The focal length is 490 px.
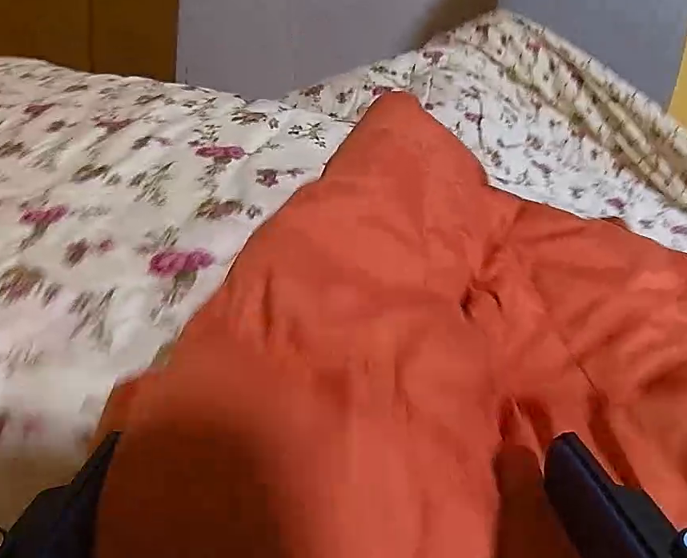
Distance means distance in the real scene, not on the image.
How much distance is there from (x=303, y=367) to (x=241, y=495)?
0.103 ft

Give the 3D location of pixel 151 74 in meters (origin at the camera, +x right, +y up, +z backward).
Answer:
(-0.605, 0.653, -1.395)

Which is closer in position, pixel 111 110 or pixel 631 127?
pixel 111 110

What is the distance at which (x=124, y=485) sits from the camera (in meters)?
0.079

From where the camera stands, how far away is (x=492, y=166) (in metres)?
0.476

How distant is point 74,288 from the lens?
0.207 meters

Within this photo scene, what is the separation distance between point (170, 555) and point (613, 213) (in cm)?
55.8

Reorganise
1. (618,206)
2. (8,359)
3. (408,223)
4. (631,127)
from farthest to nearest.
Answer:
(631,127) → (618,206) → (8,359) → (408,223)

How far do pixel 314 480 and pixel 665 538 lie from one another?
64mm

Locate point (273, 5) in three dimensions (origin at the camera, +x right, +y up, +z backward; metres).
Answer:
(-0.203, 0.805, -1.286)

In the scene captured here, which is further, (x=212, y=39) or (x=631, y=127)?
(x=212, y=39)

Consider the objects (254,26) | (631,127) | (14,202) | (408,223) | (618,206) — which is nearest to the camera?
(408,223)

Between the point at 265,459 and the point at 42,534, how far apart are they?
0.043m

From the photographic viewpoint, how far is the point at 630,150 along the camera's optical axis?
2.585 ft

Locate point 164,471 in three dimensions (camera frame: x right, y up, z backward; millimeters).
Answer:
(-33, -35, -82)

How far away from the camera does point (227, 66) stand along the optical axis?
1.454 metres

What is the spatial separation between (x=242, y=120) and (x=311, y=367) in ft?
0.947

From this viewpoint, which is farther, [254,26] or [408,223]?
[254,26]

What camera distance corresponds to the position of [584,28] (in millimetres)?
770

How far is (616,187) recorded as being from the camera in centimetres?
55.3

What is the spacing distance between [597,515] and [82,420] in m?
0.165

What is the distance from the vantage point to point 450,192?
172 mm

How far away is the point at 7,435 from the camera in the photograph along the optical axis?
0.145 meters
